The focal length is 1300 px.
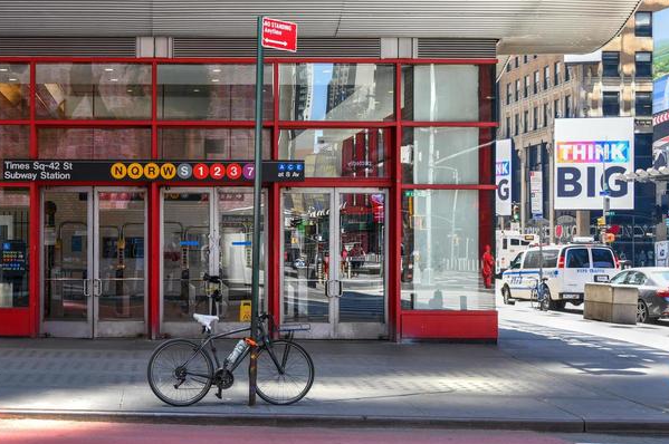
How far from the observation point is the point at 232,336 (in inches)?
602

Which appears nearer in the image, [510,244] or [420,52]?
[420,52]

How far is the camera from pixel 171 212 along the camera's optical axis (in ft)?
71.4

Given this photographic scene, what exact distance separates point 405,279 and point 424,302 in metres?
0.53

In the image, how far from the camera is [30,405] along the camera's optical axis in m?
14.4

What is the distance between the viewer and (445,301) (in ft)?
73.3

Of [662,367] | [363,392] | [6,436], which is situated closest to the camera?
[6,436]

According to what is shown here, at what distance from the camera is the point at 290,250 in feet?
72.8

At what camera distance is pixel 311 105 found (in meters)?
21.9

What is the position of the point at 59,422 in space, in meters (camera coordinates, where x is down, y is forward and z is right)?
(2.14, 13.94, -2.94)

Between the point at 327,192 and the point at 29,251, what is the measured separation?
5.09 m

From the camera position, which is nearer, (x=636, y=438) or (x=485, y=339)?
(x=636, y=438)

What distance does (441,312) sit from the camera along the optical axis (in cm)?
2231

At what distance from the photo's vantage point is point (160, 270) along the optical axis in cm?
2168

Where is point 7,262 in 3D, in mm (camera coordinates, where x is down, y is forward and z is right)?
(693, 21454, -5460)

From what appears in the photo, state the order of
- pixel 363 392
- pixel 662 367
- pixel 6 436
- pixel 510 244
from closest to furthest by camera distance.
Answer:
pixel 6 436 → pixel 363 392 → pixel 662 367 → pixel 510 244

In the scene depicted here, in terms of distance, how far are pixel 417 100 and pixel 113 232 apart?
5584 millimetres

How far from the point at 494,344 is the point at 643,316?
1205 cm

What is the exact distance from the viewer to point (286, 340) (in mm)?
15291

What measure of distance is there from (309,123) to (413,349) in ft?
13.4

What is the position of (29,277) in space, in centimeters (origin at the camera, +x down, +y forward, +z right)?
(93, 2137, -506)

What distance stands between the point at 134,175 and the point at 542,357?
280 inches

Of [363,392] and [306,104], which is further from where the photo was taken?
[306,104]
